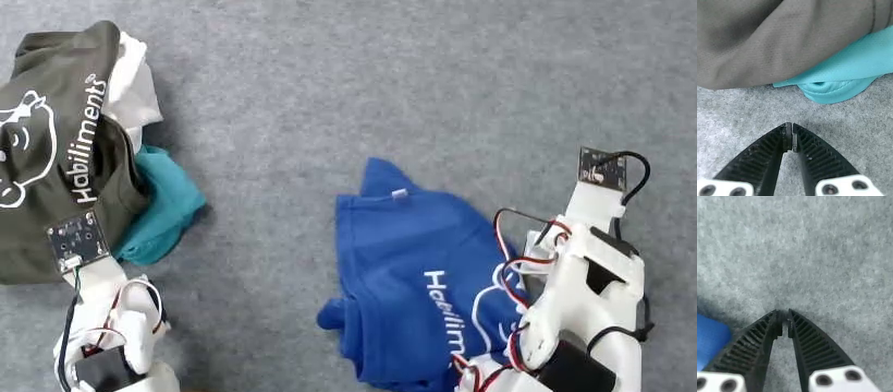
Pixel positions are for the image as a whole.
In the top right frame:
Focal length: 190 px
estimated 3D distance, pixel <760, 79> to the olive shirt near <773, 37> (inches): 1.0
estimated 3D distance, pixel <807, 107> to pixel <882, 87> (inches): 2.5
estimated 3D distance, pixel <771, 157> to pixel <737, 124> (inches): 2.2
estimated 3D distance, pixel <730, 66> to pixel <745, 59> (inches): 0.4
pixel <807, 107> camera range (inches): 5.7
